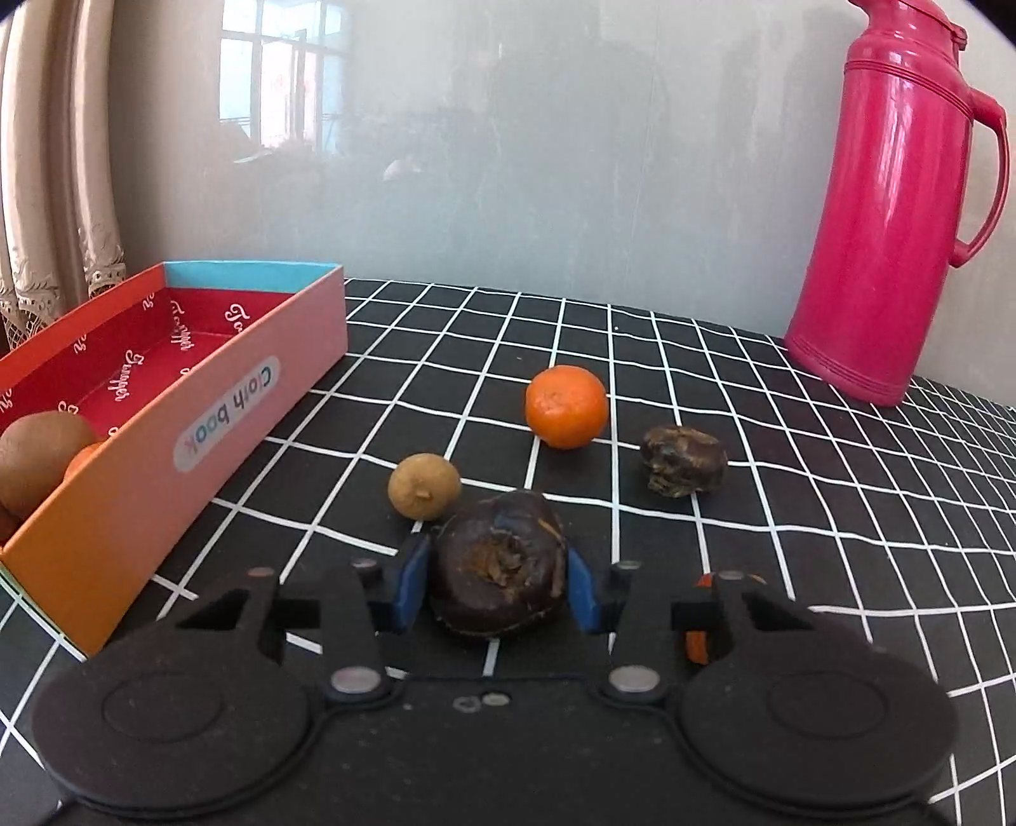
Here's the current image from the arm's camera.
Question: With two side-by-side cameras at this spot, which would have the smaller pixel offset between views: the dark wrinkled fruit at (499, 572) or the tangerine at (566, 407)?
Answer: the tangerine

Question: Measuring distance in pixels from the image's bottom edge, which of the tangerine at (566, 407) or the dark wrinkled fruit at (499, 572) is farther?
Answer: the tangerine

